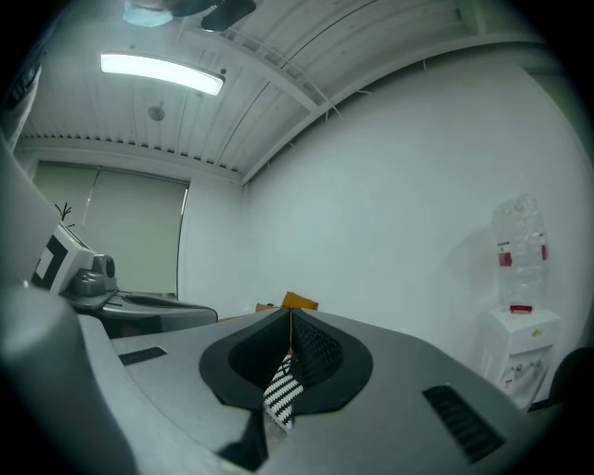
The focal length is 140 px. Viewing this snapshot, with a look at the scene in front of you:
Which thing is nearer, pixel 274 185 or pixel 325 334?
pixel 325 334

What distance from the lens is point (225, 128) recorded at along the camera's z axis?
1483mm

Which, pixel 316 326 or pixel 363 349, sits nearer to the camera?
pixel 363 349

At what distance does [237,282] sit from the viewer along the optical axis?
214.8 centimetres

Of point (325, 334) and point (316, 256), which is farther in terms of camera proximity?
point (316, 256)

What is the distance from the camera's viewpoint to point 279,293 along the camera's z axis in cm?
150.8

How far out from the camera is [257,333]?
0.229ft

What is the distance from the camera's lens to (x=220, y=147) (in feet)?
5.94

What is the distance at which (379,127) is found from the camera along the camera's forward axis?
0.87 meters

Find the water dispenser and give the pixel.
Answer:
[522, 319]

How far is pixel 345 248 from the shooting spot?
1.02 m

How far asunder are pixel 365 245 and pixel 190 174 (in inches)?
107.07

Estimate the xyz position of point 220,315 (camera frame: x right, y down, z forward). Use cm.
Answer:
(-115.5, 120.7, 183.3)

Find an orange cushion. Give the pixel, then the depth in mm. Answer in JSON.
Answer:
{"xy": [300, 301], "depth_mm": 1187}

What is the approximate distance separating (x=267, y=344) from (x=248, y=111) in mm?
2057

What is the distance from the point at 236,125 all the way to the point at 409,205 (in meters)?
2.09

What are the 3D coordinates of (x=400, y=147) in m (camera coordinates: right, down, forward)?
(0.739, -0.631, 0.758)

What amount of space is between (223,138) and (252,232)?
4.873ft

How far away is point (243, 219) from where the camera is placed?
8.128 ft
